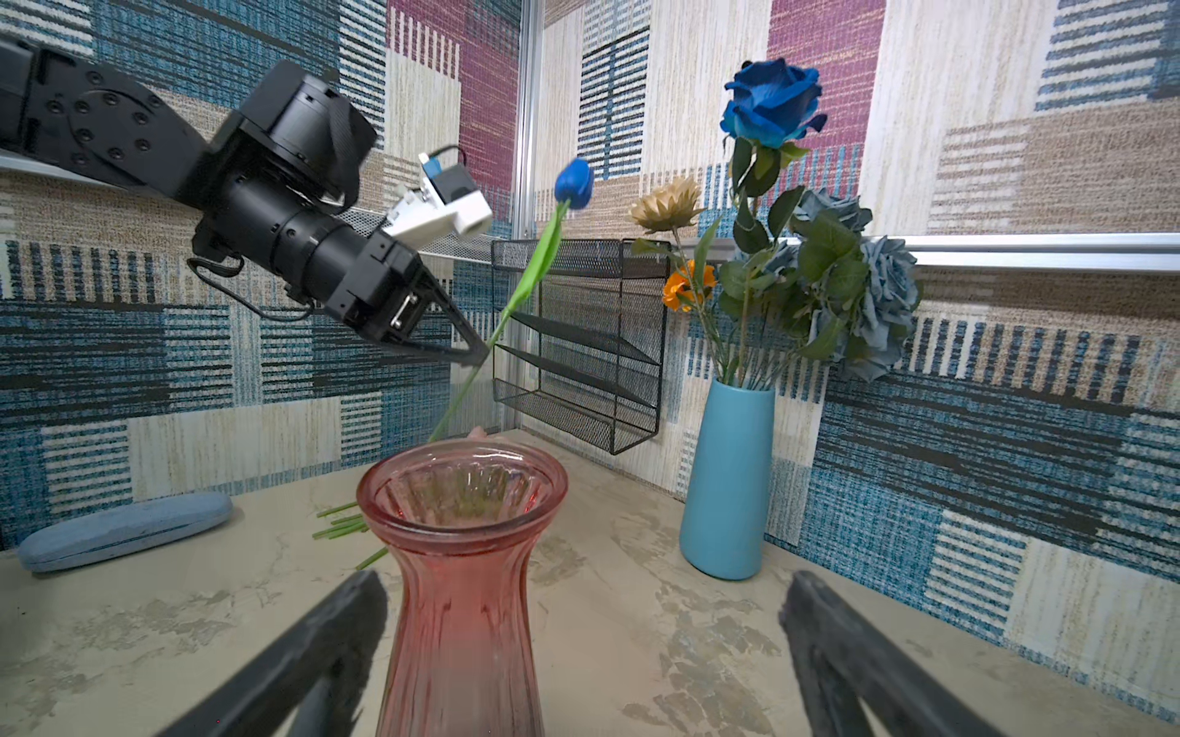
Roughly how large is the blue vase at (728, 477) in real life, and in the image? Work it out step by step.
Real size ~ 21.1 cm
Edge pixels: (716, 577), (740, 389)
Size in the image = sqrt((740 - 716)**2 + (577 - 389)**2) = 190 px
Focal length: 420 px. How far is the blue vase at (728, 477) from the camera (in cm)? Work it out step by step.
Depth = focal length * real size / size in the image = 420 * 21.1 / 190 = 46.6 cm
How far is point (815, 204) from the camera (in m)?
0.434
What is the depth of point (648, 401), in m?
0.737
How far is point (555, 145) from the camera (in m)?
0.860
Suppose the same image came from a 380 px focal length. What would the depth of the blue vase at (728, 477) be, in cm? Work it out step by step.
Depth = focal length * real size / size in the image = 380 * 21.1 / 190 = 42.2 cm
